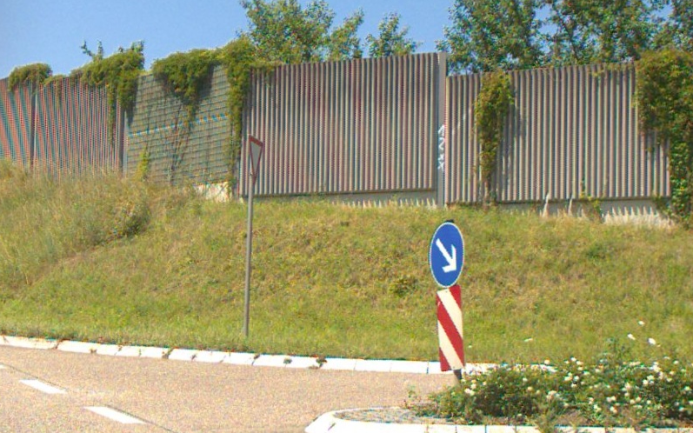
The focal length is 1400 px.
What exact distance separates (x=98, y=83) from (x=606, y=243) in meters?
16.1

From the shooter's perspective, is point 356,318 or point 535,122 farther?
point 535,122

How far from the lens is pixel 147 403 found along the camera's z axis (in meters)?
14.6

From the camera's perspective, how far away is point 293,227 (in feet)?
96.5

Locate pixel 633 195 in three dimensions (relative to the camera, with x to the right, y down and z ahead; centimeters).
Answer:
(579, -41, 2949)

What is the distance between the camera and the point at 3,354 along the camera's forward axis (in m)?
20.2

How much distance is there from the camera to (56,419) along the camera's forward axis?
1319cm

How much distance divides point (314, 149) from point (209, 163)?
10.1 ft

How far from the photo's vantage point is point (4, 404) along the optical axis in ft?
46.6

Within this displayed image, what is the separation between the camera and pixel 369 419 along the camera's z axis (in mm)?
12456

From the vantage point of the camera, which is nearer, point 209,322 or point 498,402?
point 498,402

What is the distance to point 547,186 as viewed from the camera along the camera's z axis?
30.1 metres

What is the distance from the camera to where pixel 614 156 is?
29.6 metres

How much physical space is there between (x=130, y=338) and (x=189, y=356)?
1.75 metres

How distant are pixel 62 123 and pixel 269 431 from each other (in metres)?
28.3

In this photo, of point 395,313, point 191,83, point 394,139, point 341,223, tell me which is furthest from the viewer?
point 191,83

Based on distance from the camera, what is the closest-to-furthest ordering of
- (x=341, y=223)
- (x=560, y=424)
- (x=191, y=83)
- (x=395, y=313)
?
(x=560, y=424) → (x=395, y=313) → (x=341, y=223) → (x=191, y=83)

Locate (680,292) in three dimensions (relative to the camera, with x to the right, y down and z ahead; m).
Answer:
(5.90, 1.30, 25.86)

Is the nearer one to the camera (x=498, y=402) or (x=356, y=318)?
(x=498, y=402)

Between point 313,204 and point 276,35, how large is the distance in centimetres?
1067

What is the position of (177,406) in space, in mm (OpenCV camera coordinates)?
(-1745, 1882, 14445)

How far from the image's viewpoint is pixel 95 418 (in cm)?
1327

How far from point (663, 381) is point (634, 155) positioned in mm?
17303
